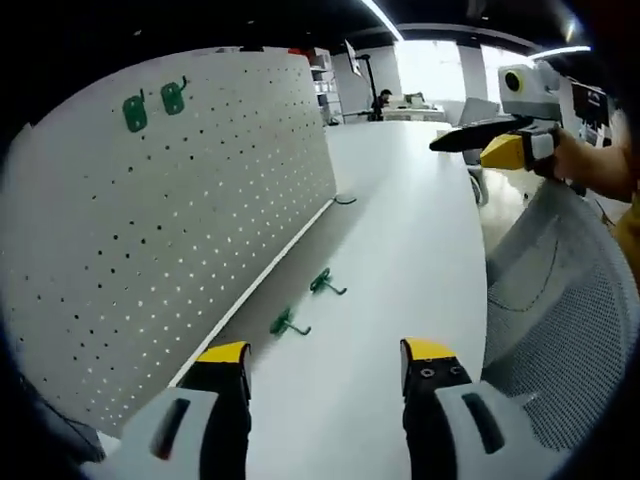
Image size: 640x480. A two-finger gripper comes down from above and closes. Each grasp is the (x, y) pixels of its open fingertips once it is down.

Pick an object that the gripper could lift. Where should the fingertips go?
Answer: [[265, 339], [298, 318]]

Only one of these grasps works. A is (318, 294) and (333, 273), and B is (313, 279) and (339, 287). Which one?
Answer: B

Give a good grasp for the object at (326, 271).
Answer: [[302, 300], [338, 266]]

